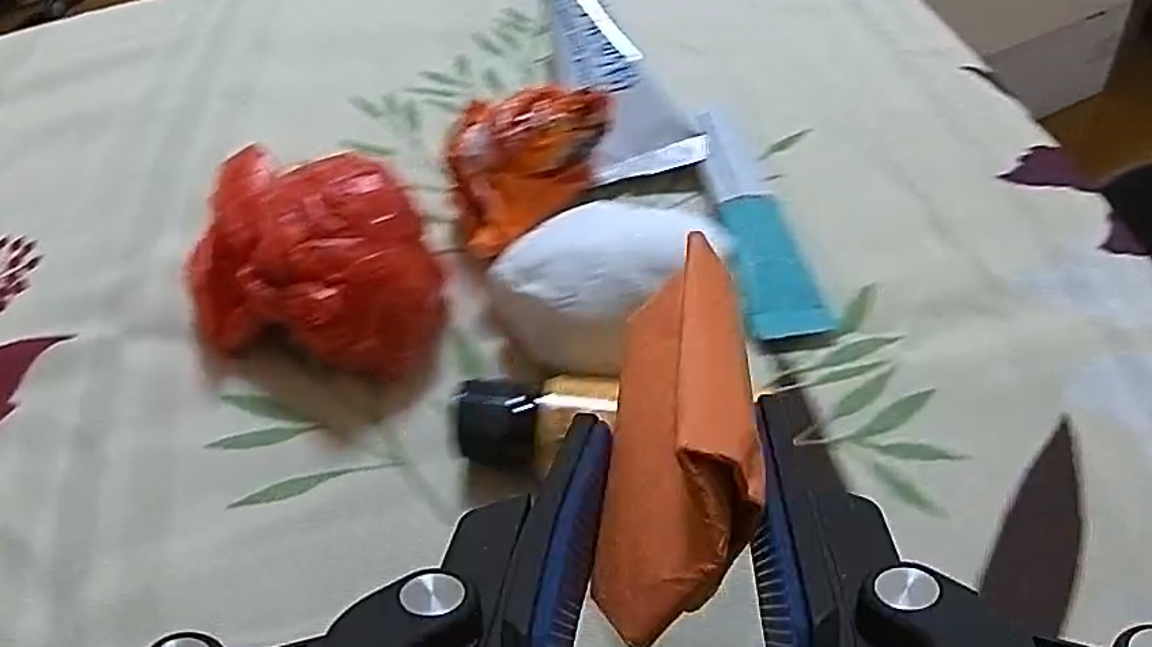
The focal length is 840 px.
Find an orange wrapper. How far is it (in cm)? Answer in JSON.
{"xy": [518, 159], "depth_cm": 21.8}
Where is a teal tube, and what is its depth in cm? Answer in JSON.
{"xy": [773, 252], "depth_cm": 23.6}
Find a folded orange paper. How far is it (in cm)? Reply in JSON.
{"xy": [680, 457], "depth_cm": 9.4}
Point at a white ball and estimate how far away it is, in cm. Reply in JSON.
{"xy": [603, 273], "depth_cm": 18.6}
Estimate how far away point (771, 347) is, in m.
0.22
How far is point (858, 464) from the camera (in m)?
0.19
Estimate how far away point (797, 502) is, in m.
0.09
